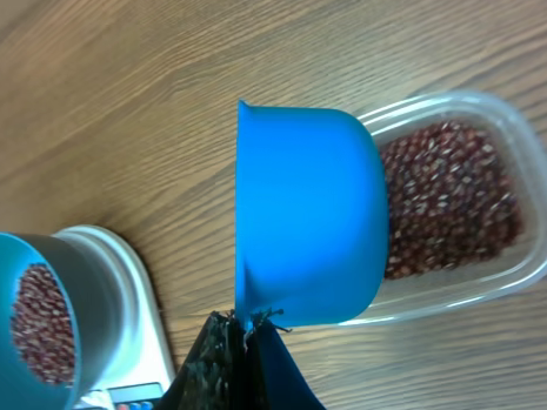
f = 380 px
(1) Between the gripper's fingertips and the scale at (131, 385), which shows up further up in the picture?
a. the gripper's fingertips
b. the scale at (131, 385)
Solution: a
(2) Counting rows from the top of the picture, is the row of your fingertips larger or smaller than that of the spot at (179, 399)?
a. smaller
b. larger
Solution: a
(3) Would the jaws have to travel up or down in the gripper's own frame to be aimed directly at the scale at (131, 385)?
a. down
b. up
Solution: a
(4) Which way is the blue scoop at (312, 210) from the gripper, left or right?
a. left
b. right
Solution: b
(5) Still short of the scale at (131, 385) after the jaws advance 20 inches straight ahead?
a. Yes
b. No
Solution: b
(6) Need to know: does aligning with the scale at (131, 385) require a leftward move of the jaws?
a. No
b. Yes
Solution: b
